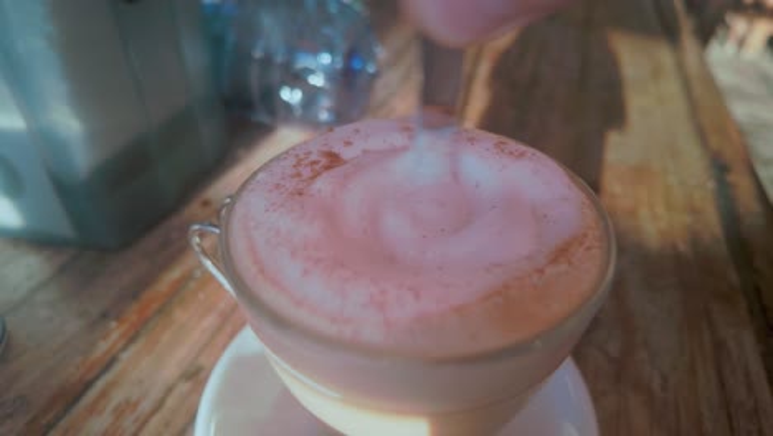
Along the viewing direction, how far away is the metal spoon located at (x=440, y=85)? 25.5 centimeters
